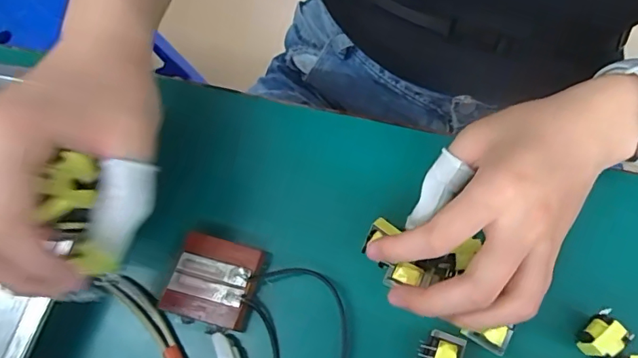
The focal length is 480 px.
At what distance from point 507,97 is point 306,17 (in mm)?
221

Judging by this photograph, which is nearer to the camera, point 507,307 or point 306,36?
point 507,307

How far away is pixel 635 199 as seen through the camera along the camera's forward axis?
291 millimetres

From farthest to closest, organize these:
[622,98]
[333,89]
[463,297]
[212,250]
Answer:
[333,89]
[212,250]
[622,98]
[463,297]

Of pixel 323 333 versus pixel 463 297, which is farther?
pixel 323 333

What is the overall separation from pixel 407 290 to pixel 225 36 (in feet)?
2.817

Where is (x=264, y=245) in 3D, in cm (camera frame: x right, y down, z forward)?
(-3.2, 4.1, 30.4)

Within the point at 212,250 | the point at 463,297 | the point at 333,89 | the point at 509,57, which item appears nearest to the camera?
the point at 463,297

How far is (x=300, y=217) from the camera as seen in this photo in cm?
31.4

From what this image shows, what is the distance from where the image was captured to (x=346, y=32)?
0.425 m

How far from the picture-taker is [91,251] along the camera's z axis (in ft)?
0.819

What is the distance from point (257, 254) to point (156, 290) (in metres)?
0.064

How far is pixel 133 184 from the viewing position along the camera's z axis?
0.831 feet

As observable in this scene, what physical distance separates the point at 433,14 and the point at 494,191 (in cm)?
19.2

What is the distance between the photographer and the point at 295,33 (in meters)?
0.503

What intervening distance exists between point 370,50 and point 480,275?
246 mm

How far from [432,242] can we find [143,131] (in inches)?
6.19

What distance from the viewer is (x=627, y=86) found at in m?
0.246

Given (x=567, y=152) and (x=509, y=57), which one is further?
(x=509, y=57)

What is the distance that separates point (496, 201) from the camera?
0.218 meters

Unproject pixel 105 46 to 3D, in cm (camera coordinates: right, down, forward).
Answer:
(-10.8, -6.8, 27.0)

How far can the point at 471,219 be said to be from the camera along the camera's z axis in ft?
0.721

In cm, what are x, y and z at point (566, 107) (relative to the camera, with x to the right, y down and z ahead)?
(14.0, -4.1, 25.3)
